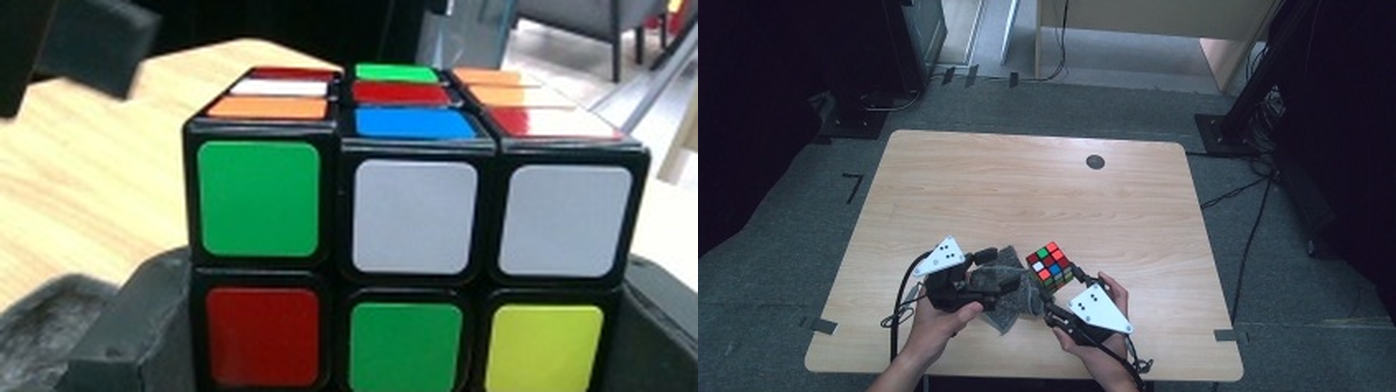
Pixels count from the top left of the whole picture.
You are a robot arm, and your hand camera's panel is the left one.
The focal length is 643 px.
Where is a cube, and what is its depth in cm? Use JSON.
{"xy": [411, 296], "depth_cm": 8.2}
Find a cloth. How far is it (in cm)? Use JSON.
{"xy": [16, 340], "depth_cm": 24.0}
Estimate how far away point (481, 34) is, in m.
1.789
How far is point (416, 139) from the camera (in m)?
0.076
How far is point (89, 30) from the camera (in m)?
0.155
